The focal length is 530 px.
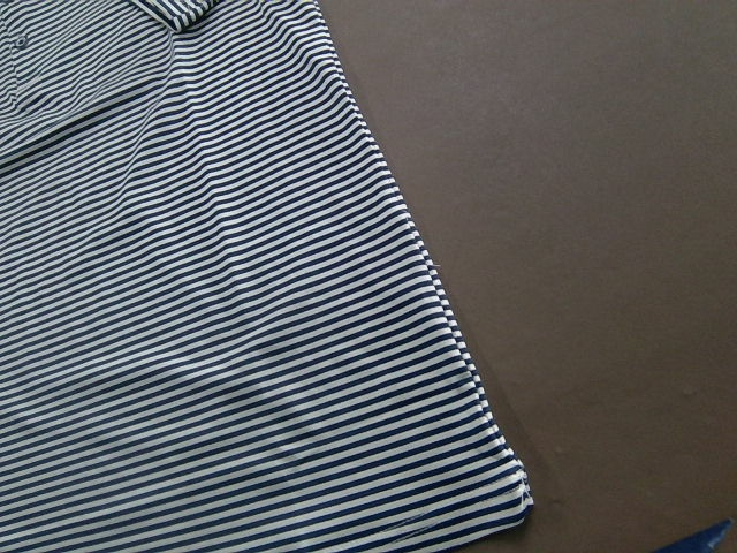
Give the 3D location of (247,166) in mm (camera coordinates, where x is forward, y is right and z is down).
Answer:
(351, -81, -71)

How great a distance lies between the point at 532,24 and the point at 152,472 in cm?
35.1

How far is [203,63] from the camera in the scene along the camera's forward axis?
38.3 cm

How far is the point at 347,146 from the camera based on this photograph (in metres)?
0.333

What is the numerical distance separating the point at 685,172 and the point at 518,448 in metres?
0.167

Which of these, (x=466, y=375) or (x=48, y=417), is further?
(x=48, y=417)

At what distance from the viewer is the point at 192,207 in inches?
14.03

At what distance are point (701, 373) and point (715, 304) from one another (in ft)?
0.113

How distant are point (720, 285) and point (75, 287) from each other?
0.387 metres

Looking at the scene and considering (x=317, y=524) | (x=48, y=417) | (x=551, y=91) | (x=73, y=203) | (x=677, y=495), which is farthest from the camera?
(x=73, y=203)

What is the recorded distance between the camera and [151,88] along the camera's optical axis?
0.391 meters

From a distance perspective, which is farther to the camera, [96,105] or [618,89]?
[96,105]

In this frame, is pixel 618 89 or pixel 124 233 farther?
pixel 124 233

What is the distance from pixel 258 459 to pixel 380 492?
2.87 inches

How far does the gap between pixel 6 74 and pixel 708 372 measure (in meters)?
0.544

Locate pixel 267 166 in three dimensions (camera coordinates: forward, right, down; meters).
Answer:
(0.346, -0.066, -0.070)

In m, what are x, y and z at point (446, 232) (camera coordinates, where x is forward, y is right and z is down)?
(0.305, 0.044, -0.024)

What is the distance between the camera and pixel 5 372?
36.3cm

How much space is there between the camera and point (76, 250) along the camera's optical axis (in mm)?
371

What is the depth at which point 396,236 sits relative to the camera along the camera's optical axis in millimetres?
307

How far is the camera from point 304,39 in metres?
0.361

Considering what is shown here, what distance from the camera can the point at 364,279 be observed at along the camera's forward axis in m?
0.309

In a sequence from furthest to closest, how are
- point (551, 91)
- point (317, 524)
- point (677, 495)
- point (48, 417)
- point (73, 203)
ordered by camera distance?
point (73, 203) → point (48, 417) → point (551, 91) → point (317, 524) → point (677, 495)
